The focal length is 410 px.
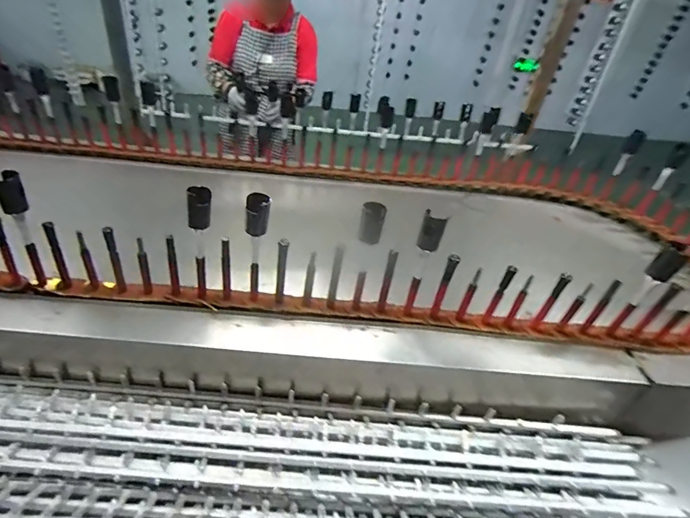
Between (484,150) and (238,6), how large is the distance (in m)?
1.160

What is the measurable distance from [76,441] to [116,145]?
1051 millimetres

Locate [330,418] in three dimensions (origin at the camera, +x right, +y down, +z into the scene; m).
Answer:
(-0.030, 0.313, 0.806)

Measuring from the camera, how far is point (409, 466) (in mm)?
741

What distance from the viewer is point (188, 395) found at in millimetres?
798

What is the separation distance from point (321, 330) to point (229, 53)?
1553 mm

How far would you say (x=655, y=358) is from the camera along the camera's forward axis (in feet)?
2.805

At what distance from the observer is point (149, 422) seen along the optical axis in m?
0.725

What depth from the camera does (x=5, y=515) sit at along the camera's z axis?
2.009 ft

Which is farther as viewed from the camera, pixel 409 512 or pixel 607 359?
pixel 607 359

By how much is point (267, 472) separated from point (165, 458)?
179 millimetres

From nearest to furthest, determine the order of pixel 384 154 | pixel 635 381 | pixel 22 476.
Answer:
pixel 22 476
pixel 635 381
pixel 384 154

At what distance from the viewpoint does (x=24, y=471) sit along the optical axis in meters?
0.660

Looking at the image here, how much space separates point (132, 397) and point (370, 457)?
0.475 metres

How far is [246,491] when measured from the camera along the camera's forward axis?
68.7 centimetres

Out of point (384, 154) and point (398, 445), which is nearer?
point (398, 445)

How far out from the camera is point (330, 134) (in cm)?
143.0

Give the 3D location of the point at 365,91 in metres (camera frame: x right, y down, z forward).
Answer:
(0.127, -1.104, 2.718)

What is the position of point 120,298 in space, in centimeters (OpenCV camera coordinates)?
(-45.2, 7.9, 79.2)

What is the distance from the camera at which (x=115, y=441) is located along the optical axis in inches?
27.74

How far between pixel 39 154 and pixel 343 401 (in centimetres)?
129.9

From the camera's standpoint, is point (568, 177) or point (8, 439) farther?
point (568, 177)

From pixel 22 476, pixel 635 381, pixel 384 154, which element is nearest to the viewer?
pixel 22 476
